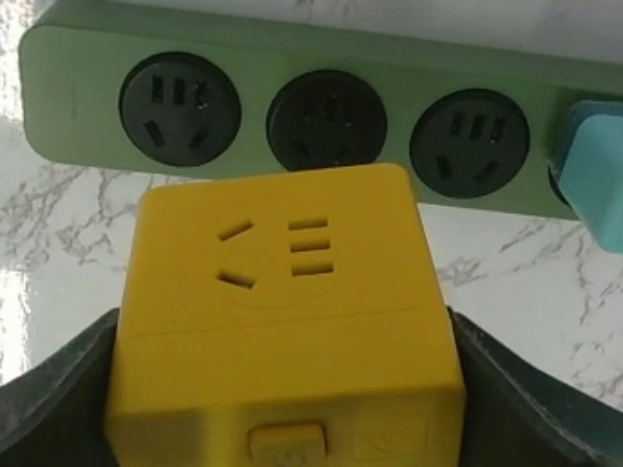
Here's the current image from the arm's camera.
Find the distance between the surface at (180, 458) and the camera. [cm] 11.9 centimetres
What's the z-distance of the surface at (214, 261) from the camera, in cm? 13.5 centimetres
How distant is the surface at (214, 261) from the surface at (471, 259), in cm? 16.5 centimetres
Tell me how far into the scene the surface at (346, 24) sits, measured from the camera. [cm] 22.8 centimetres
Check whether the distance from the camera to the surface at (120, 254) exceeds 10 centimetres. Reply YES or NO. YES
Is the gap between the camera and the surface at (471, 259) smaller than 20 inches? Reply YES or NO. YES
